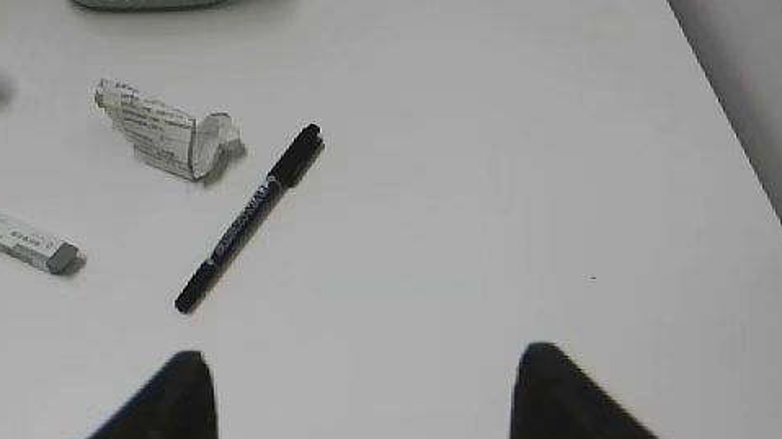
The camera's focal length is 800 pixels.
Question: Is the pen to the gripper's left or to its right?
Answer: left

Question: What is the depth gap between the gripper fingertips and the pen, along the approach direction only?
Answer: roughly 31.9 cm

